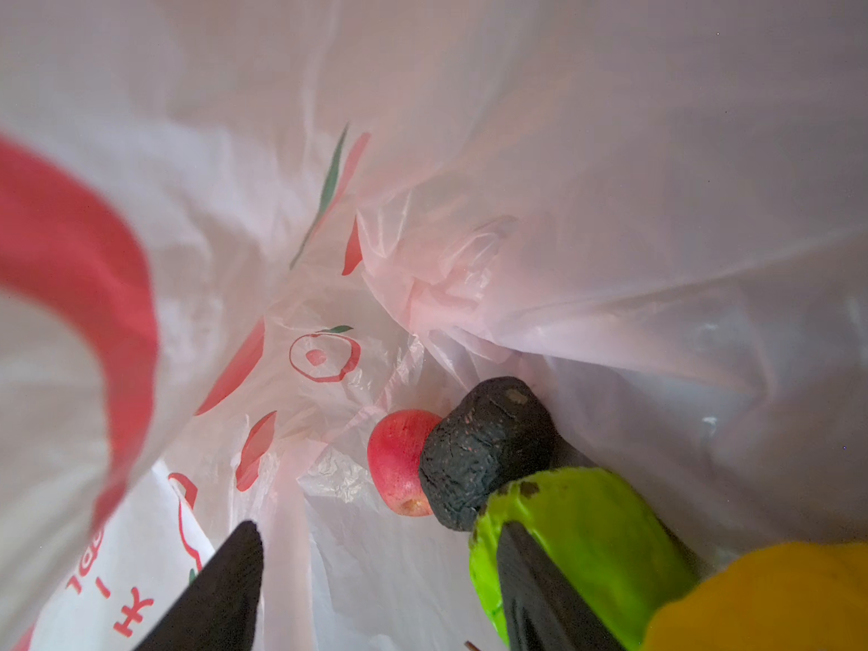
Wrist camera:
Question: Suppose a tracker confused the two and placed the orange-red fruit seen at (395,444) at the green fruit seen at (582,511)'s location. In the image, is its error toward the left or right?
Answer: right

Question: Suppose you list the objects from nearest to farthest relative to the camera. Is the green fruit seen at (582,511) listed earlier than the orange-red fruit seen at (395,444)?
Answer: yes

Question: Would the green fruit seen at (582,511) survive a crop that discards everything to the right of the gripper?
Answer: no

